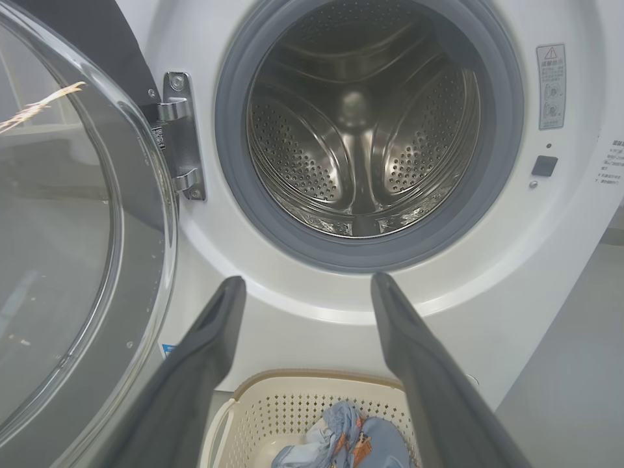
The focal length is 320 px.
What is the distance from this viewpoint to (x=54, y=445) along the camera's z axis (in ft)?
0.585

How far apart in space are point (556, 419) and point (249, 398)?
1.807 feet

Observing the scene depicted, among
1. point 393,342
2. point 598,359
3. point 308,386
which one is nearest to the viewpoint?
point 393,342

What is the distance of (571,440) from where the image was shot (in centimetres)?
52.7

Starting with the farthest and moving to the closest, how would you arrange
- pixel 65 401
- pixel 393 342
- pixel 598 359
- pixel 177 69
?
pixel 598 359, pixel 177 69, pixel 65 401, pixel 393 342

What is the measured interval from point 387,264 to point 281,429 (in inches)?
12.35

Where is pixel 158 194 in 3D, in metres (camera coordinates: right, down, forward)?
(-0.105, -0.027, 0.217)

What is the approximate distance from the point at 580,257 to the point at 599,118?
0.169 metres

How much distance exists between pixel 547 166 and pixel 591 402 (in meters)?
0.550

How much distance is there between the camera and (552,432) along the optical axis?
538 mm

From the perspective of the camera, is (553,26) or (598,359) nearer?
(553,26)

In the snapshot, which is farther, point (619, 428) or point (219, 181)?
point (619, 428)

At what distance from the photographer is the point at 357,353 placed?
47.9 centimetres

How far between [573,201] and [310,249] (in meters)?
0.306

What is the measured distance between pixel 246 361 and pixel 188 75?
0.401 metres

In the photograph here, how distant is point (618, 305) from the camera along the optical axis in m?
0.842

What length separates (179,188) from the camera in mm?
346

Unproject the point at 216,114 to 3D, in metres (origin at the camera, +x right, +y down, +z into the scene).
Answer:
(-0.100, -0.126, 0.331)

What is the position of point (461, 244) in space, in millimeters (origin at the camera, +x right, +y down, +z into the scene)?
(187, 13, 398)

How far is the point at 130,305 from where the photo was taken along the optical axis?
245 mm

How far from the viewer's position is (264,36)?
0.943 feet

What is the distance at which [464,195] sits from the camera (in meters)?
0.380

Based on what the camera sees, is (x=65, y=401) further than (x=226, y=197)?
No
